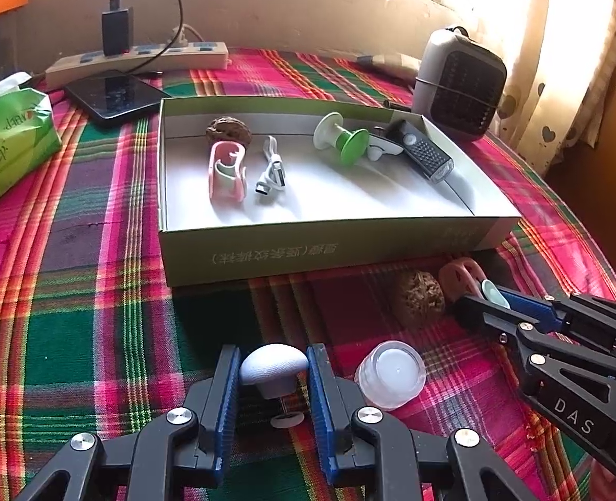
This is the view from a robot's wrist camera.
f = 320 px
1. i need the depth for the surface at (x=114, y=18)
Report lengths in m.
0.276
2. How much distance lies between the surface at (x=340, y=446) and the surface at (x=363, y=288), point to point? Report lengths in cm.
10.6
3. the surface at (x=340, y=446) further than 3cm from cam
yes
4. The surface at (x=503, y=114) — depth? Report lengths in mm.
483
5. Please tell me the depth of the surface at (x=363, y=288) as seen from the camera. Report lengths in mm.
169
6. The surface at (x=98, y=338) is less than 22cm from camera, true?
yes
